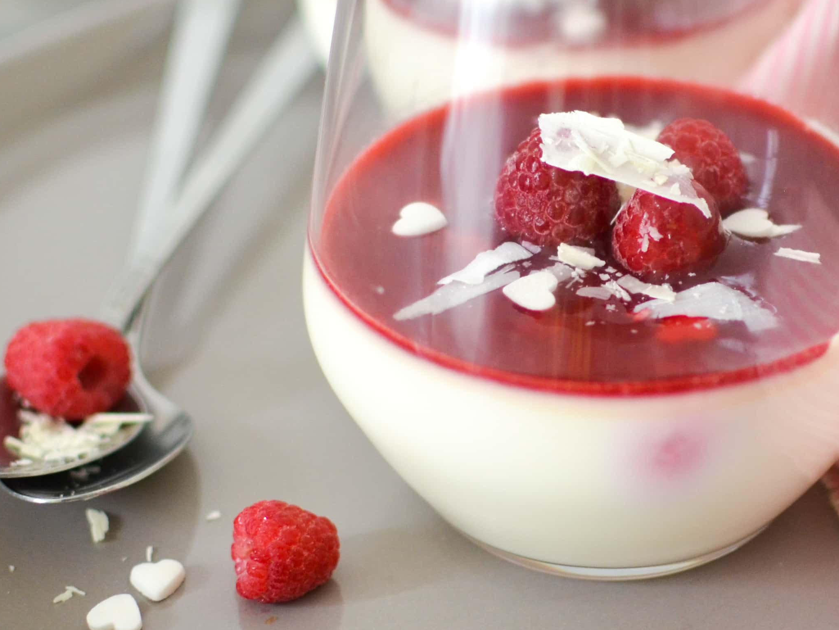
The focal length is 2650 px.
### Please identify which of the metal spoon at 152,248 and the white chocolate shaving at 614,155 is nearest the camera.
white chocolate shaving

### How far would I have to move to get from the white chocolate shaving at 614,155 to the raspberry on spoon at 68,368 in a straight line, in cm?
9.5

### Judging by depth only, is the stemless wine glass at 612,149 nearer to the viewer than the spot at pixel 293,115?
yes

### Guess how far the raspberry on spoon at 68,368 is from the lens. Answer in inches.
15.3

